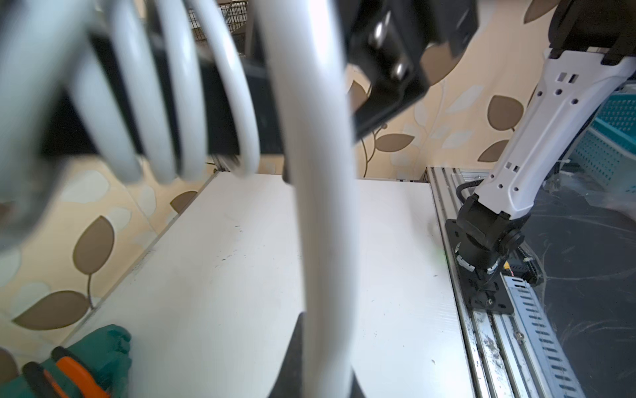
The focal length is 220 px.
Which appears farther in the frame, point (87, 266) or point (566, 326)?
point (87, 266)

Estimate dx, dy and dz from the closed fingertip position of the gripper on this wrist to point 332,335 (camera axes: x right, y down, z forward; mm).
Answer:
(3, -22, -46)

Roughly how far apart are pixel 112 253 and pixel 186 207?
0.694 ft

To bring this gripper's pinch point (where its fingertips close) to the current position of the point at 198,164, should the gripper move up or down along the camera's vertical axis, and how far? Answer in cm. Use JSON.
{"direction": "up", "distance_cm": 6.2}

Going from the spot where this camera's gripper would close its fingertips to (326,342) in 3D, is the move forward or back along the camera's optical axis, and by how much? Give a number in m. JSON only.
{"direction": "back", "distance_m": 0.045}

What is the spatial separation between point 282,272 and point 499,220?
395 mm

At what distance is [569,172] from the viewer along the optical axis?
583 millimetres

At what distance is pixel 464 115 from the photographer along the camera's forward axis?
0.58 m

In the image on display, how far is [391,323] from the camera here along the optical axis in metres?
0.38

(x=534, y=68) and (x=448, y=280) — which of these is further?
(x=534, y=68)

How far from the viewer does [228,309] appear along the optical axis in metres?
0.43

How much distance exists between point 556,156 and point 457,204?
0.29m

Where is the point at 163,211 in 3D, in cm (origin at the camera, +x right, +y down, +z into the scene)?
(-44.0, 3.7, 63.2)

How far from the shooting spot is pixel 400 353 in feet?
1.15

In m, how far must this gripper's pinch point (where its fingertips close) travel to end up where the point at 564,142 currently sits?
0.37

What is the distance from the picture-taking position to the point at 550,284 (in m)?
0.40

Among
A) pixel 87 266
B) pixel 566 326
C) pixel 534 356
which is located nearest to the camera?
pixel 534 356

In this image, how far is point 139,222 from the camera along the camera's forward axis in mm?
571

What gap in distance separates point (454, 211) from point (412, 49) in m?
0.55

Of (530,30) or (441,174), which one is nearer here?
(530,30)

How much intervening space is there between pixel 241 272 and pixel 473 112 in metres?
0.68

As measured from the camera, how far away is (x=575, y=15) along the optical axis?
0.774ft

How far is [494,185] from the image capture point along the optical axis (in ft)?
1.09

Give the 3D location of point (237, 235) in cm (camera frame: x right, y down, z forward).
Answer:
(-20.7, 9.0, 57.1)

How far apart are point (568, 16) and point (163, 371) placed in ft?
2.33

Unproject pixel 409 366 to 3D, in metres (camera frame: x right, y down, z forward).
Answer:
(0.140, 0.240, 0.338)

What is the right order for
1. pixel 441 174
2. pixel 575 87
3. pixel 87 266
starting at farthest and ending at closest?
pixel 441 174, pixel 87 266, pixel 575 87
